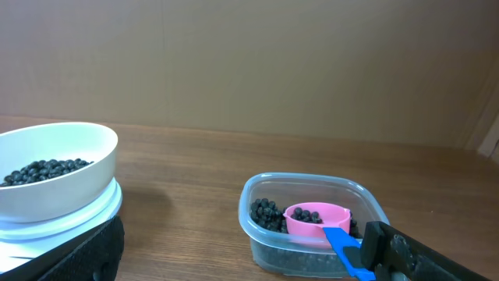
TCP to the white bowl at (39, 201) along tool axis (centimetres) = 13.5
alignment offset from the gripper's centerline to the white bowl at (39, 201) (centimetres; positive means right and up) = [-21.5, -9.4]
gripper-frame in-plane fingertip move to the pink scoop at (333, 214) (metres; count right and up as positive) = [+0.108, -0.146]
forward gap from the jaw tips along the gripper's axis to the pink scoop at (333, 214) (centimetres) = 18.0
